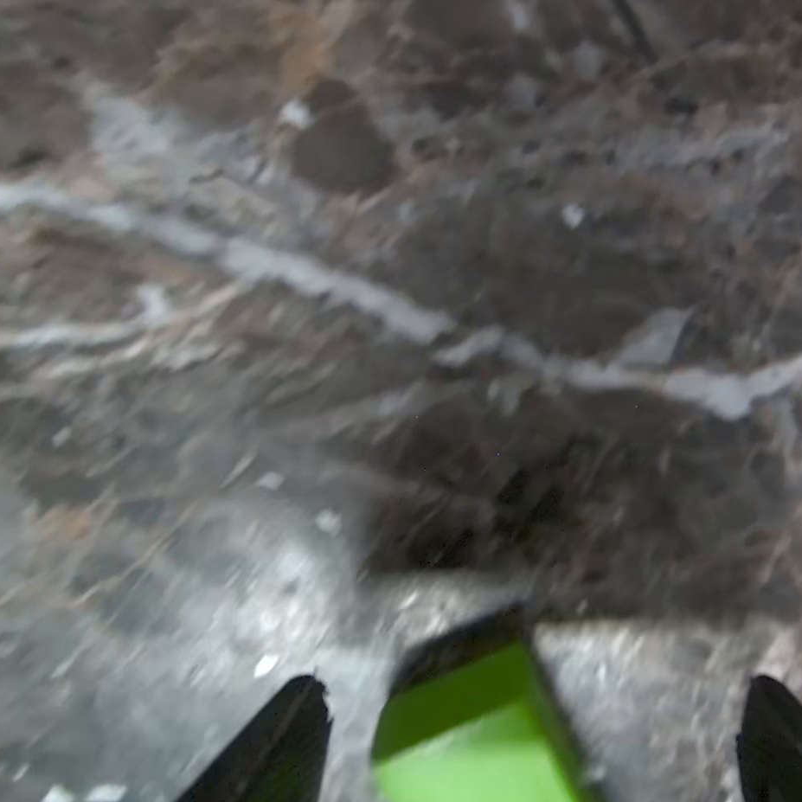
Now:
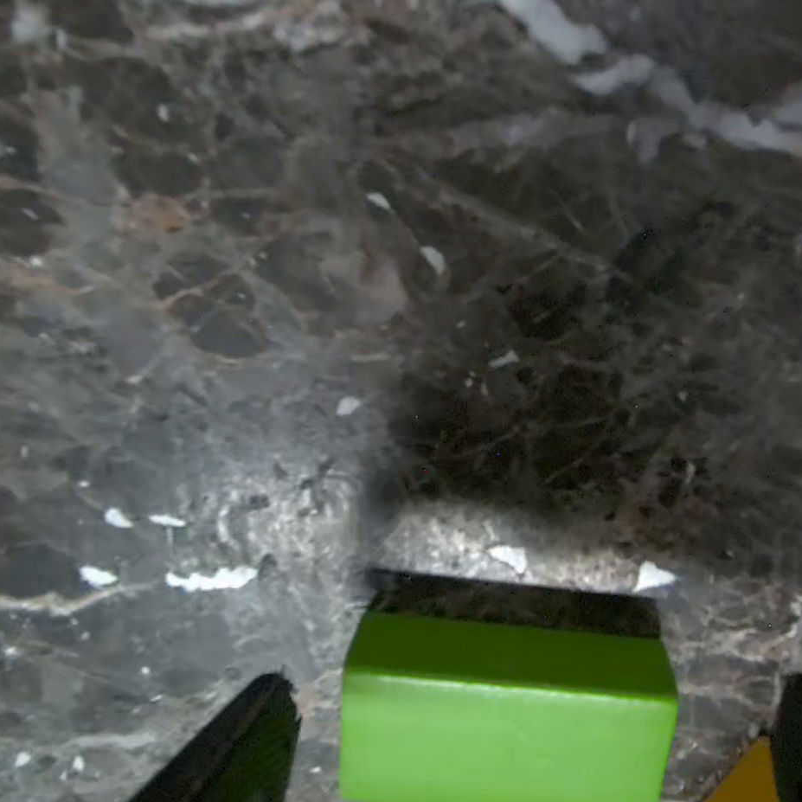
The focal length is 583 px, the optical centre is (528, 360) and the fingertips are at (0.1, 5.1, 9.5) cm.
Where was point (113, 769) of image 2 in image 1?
out of view
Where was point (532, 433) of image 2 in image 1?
[445, 661]
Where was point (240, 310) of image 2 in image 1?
[152, 595]
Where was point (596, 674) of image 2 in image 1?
out of view
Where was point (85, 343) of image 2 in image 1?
[8, 647]
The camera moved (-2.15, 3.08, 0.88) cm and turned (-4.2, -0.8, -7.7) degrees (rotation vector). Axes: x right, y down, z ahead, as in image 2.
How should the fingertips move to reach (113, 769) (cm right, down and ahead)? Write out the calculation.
In image 1: out of view, so can't triangulate
Estimated depth ≈ 12.6 cm
Right of the camera ≈ -9.0 cm
Down from the camera ≈ 8.3 cm
From the fingertips = (right, down, depth) − fingertips = (-9.0, 8.3, 12.6) − (0.1, 5.1, 9.5) = (-9.1, 3.2, 3.1) cm
Would the fingertips close on that exact spot? no
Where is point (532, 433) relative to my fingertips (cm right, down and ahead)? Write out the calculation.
In image 1: (445, 661)
Lens distortion: small, but non-square pixels can throw off triangulation
Estimated depth ≈ 10.6 cm
Right of the camera = (x − centre x) × depth ÷ focal length = (532 − 528) × 10.6 ÷ 583 = 0.1 cm
Down from the camera = (y − centre y) × depth ÷ focal length = (433 − 360) × 10.6 ÷ 583 = 1.3 cm
From the fingertips = (right, down, depth) − fingertips = (0.1, 1.3, 10.6) − (0.1, 5.1, 9.5) = (0.0, -3.8, 1.1) cm
Would the fingertips close on that exact spot? no
